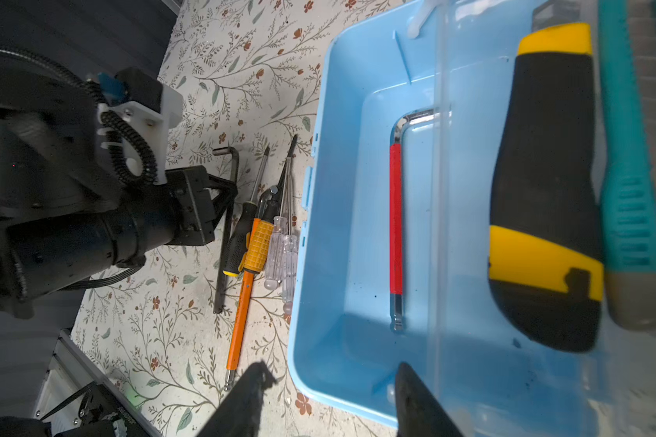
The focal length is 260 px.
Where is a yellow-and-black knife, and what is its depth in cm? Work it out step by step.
Location: (544, 203)
Opposite edges: (545, 29), (545, 345)
Size in pixels = 345 − 29 = 316 px
Actual size ≈ 14.1 cm
Depth = focal length × actual size ÷ size in pixels = 260 × 14.1 ÷ 316 = 11.6 cm
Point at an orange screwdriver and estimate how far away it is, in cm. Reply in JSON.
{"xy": [243, 307], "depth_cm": 29.7}
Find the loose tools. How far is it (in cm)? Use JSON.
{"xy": [277, 252], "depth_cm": 28.2}
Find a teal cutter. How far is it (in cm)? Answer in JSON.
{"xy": [625, 162], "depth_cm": 10.6}
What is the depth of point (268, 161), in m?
0.339
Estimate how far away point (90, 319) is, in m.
0.473
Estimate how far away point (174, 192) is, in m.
0.235
